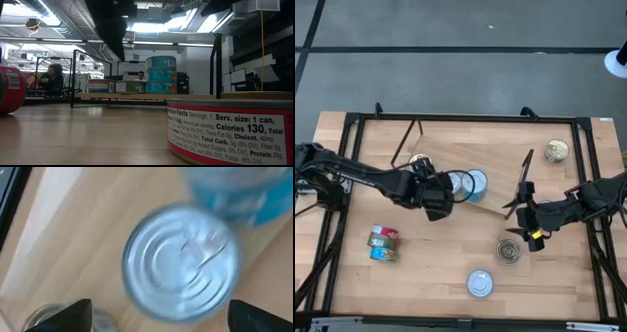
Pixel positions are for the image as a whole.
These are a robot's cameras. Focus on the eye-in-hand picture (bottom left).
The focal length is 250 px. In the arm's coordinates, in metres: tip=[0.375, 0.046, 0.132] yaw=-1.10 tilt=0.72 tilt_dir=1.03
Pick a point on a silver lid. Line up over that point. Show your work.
Silver lid: at (182, 261)
Spot straight below the gripper: (185, 320)
Offset right in the picture ~ 0.000 m
Offset up in the picture ~ 0.037 m
Picture right, in the arm's axes = (cos(yaw), sin(yaw)) = (cos(-1.10), sin(-1.10)) = (0.454, -0.891)
Picture up, in the arm's axes = (-sin(yaw), cos(yaw)) = (0.891, 0.454)
Move = offset right * picture right + offset up * picture up = 0.000 * (0.454, -0.891) + 0.037 * (0.891, 0.454) = (0.033, 0.017) m
Goal = tip + move = (0.375, 0.046) + (0.033, 0.017) = (0.408, 0.063) m
Distance to move = sqrt(0.033**2 + 0.017**2) = 0.037 m
Already lined up (within 0.02 m)? 0.037 >= 0.02, so no
